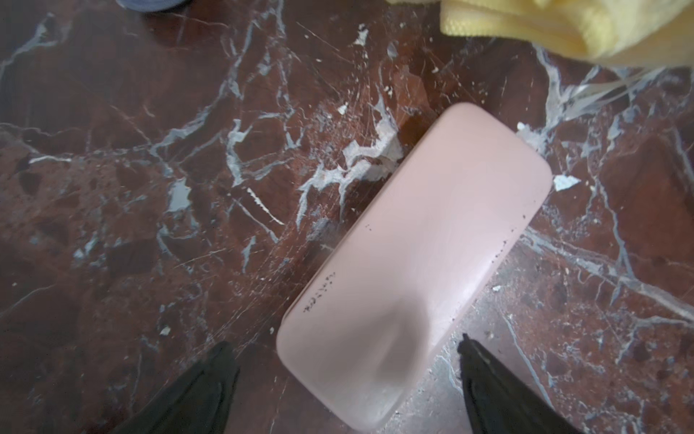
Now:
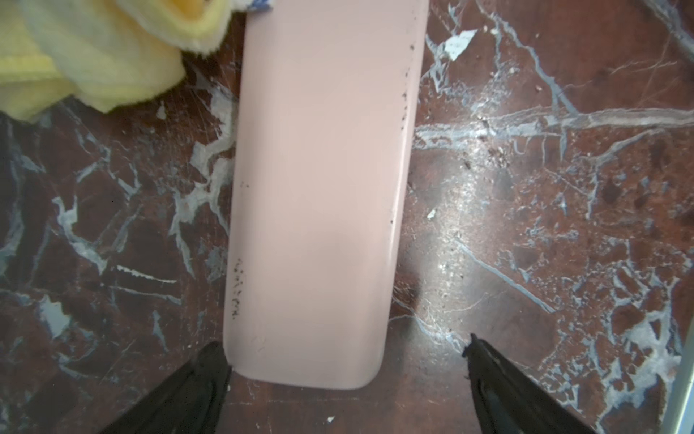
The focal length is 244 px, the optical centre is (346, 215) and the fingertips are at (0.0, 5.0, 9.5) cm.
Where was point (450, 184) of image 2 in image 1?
[520, 274]
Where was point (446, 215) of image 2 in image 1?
[507, 295]
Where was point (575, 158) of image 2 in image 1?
[621, 310]
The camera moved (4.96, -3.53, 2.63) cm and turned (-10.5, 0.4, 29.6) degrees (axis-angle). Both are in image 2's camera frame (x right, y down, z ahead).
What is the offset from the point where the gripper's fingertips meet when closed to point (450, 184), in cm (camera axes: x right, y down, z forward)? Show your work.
Same point in image 1: (520, 274)
Lens distortion: small
With the camera's turn undone = (520, 274) rotated by (10.5, -0.4, -29.6) degrees = (514, 138)
Disparity in x = 514 - 450 = 64 px
Pixels from centre = 514 - 346 = 168 px
Depth = (focal length · move right - pixels from centre · move ahead) / disparity = (244 · 4.96 - 168 · 2.63) / 64 = (1210.24 - 441.84) / 64 = 768.4 / 64 = 12.0 cm
Right of the camera = (x - centre x) · depth / focal length = (450 - 346) · 12.0 / 244 = 5.1 cm
Down from the camera = (y - centre y) · depth / focal length = (184 - 215) · 12.0 / 244 = -1.5 cm
From the fingertips = (right, down, depth) - fingertips = (5.1, -1.5, 12.0) - (0.0, 5.0, 9.5) = (5.1, -6.5, 2.5) cm
Between the fingers? no
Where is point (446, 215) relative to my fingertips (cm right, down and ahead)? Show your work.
Same point in image 1: (507, 295)
Lens distortion: small
With the camera's turn undone = (507, 295) rotated by (10.5, -0.4, -29.6) degrees = (510, 163)
Disparity in x = 510 - 446 = 64 px
Pixels from centre = 510 - 346 = 164 px
Depth = (focal length · move right - pixels from centre · move ahead) / disparity = (244 · 4.96 - 164 · 2.63) / 64 = (1210.24 - 431.32) / 64 = 778.92 / 64 = 12.2 cm
Right of the camera = (x - centre x) · depth / focal length = (446 - 346) · 12.2 / 244 = 5.0 cm
Down from the camera = (y - centre y) · depth / focal length = (215 - 215) · 12.2 / 244 = 0.0 cm
From the fingertips = (right, down, depth) - fingertips = (5.0, 0.0, 12.2) - (0.0, 5.0, 9.5) = (5.0, -5.0, 2.7) cm
Between the fingers? no
